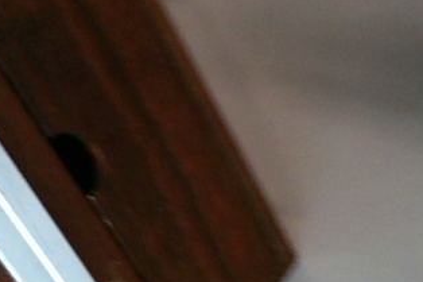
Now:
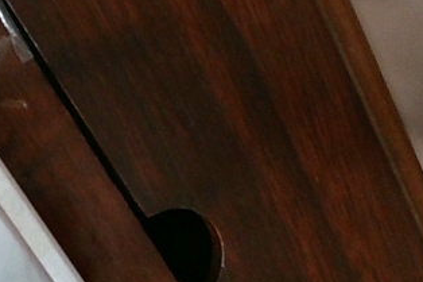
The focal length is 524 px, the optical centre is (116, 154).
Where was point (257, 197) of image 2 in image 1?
[120, 128]
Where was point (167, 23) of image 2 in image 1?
[53, 13]
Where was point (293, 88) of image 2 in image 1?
[134, 58]
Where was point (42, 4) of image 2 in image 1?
out of view
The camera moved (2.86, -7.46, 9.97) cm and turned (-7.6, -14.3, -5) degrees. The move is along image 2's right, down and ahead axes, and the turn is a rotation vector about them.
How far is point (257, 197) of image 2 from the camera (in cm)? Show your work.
Match in image 1: (120, 128)
Lens distortion: small
Corrected for the turn = (120, 128) rotated by (7.6, 14.3, 5) degrees = (261, 61)
Disparity in y = 61 − 197 = -136 px
Pixels from centre = 61 − 154 = -93 px
Depth = (focal length × move down − pixels from centre × move ahead) ÷ disparity = (524 × (-7.46) − (-93) × 9.97) ÷ (-136) = (-3909.04 − (-927.21)) ÷ (-136) = -2981.83 ÷ (-136) = 21.9 cm
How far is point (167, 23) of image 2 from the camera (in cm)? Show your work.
Match in image 1: (53, 13)
Lens distortion: small
Corrected for the turn = (53, 13) rotated by (7.6, 14.3, 5) degrees = (201, -65)
Disparity in y = -65 − 23 = -88 px
Pixels from centre = -65 − 154 = -219 px
Depth = (focal length × move down − pixels from centre × move ahead) ÷ disparity = (524 × (-7.46) − (-219) × 9.97) ÷ (-88) = (-3909.04 − (-2183.43)) ÷ (-88) = -1725.61 ÷ (-88) = 19.6 cm
